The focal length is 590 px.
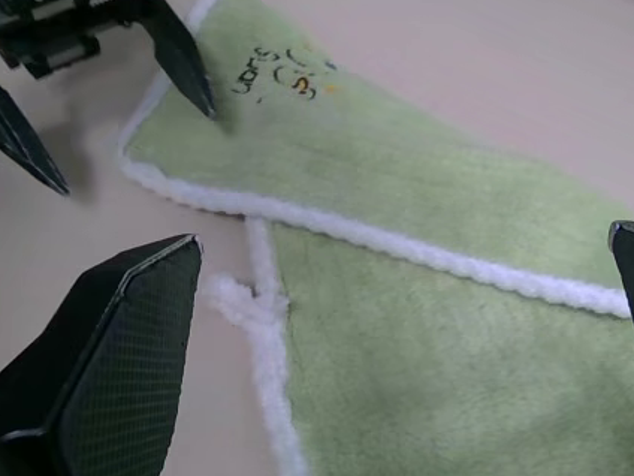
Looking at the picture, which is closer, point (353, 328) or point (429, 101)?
point (353, 328)

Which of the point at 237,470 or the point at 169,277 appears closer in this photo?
the point at 169,277

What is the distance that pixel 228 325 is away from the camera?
0.22 meters

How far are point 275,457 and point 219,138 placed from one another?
170mm

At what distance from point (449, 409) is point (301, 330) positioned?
5.9 cm

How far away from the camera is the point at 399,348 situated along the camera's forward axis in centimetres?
21.6

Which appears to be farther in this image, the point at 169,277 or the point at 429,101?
the point at 429,101

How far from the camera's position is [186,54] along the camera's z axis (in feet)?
0.97

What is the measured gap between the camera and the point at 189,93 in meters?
0.30

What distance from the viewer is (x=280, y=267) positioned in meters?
0.24

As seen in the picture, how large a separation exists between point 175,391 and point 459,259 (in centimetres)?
17.9

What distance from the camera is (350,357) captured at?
0.21 m

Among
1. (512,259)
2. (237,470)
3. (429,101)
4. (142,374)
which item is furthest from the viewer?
(429,101)

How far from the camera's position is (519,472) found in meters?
0.18

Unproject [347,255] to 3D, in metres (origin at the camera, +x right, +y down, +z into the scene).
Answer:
(0.013, 0.007, 0.247)

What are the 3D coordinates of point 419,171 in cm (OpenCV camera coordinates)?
(5.2, -3.4, 29.6)

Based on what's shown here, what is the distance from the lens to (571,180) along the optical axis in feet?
0.99

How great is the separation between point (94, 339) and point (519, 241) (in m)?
0.23

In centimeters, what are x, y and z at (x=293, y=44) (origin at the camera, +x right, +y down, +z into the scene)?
(-1.5, -12.6, 37.9)

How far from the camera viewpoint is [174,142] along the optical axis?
0.30 metres

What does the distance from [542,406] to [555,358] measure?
0.02 metres

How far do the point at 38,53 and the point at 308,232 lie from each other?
153 mm

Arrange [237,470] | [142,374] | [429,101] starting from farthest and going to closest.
[429,101] > [237,470] > [142,374]
